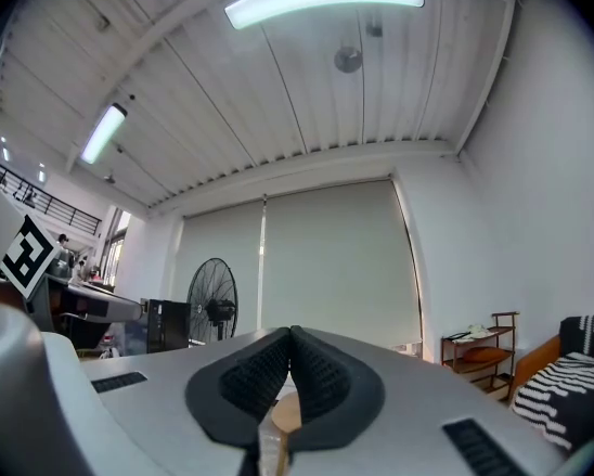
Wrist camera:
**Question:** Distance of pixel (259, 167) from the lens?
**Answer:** The camera is 239.0 cm from pixel (259, 167).

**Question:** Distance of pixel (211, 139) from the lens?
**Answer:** The camera is 186.7 cm from pixel (211, 139).

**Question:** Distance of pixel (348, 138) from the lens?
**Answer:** The camera is 198.9 cm from pixel (348, 138).

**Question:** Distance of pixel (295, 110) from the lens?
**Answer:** The camera is 161.6 cm from pixel (295, 110).

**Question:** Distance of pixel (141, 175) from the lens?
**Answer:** The camera is 217.1 cm from pixel (141, 175).

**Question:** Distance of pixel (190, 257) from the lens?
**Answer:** The camera is 256.4 cm from pixel (190, 257).

